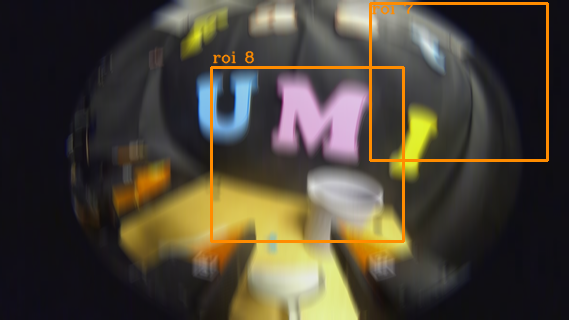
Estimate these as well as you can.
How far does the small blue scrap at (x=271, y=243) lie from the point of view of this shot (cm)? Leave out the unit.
42.2
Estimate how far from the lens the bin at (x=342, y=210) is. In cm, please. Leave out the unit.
30.9
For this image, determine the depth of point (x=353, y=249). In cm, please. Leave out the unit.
8.8
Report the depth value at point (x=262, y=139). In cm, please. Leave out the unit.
61.9
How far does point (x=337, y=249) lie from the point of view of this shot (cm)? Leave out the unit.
10.7
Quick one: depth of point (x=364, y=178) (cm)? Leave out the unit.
56.8
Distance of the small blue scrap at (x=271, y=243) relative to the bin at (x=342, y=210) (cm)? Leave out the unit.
27.2
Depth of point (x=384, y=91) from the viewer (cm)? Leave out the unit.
41.6
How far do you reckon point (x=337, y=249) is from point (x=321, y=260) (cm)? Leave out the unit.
38.6
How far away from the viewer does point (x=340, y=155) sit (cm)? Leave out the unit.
55.5
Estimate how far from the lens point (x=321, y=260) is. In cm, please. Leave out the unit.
37.5
